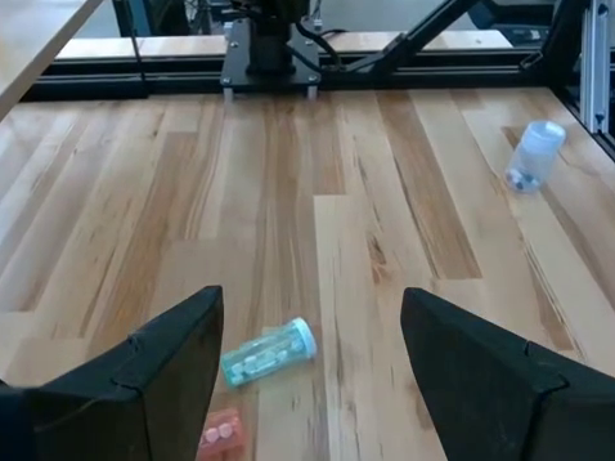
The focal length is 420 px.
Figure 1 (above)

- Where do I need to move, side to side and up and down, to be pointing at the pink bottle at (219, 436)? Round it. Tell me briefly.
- The move is 0.05 metres to the left and 0.14 metres down.
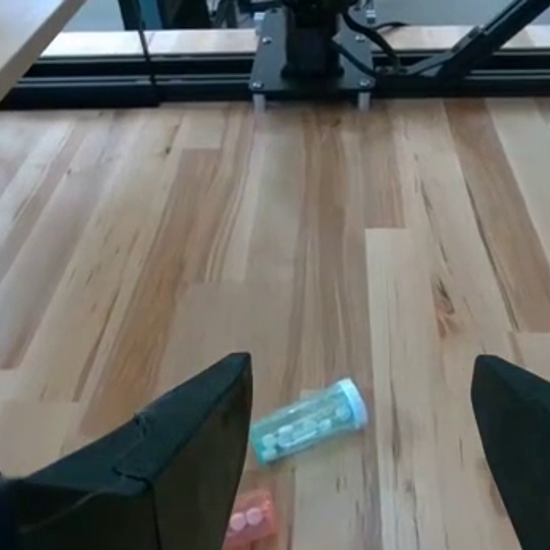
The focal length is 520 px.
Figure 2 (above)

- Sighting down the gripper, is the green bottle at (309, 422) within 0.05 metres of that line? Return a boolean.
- false
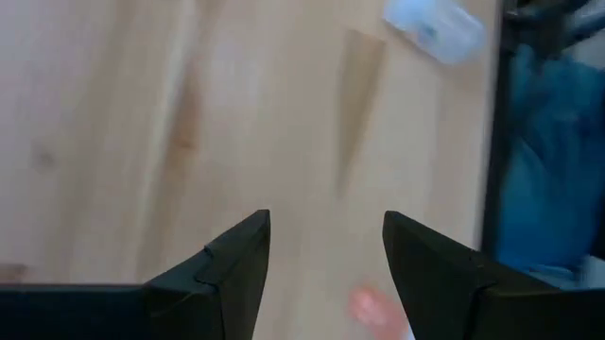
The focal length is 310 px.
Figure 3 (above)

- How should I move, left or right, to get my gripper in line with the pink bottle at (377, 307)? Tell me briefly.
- For the pink bottle at (377, 307), it's right.
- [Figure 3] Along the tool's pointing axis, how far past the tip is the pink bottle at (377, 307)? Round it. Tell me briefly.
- Roughly 0.07 metres ahead of the tips.
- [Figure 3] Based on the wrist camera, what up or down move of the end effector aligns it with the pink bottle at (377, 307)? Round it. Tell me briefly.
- A correction of 0.10 metres down.
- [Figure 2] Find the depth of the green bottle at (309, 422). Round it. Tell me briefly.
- I'd say 0.27 metres.
